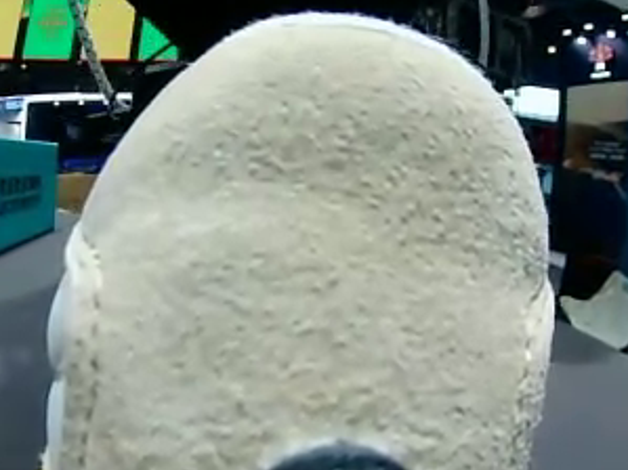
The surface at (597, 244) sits 3.08 metres from the camera.
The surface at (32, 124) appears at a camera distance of 3.76 metres.
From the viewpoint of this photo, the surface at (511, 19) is 2.55 metres away.
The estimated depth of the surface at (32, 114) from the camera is 3.76 metres.
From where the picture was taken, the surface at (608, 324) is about 1.72 metres away.
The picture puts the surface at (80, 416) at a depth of 0.05 metres.
